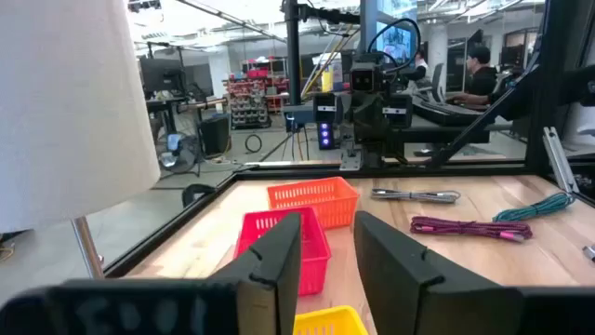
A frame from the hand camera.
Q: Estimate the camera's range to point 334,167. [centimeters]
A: Depth: 66.4cm.
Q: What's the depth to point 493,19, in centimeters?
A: About 285.1cm.
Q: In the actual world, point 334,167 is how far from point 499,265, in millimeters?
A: Roughly 387mm.
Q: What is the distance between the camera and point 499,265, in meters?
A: 0.318m.
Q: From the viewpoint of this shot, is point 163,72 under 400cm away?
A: yes
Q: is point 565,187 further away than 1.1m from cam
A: no
